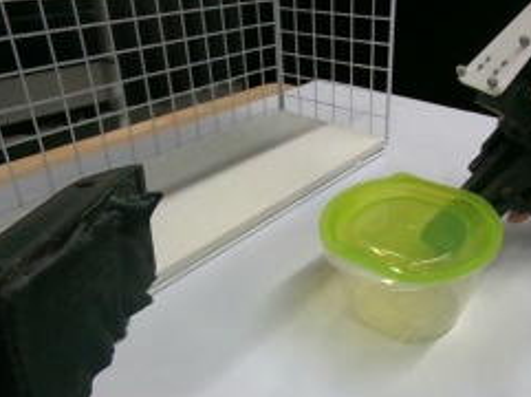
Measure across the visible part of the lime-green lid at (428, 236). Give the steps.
Physical span ~ 10.2 cm
Endpoints: (326, 207), (495, 256)
Span in pixels = sqrt((495 - 326)**2 + (256 - 207)**2) = 176 px
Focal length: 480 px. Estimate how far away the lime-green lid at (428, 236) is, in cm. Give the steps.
Distance from the camera = focal length * physical span / span in pixels = 480 * 10.2 / 176 = 27.8 cm
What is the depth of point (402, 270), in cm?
24.1
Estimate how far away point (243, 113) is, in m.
0.622
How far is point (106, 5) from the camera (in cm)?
48.3
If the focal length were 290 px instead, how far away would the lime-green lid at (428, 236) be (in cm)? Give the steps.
Distance from the camera = focal length * physical span / span in pixels = 290 * 10.2 / 176 = 16.8 cm
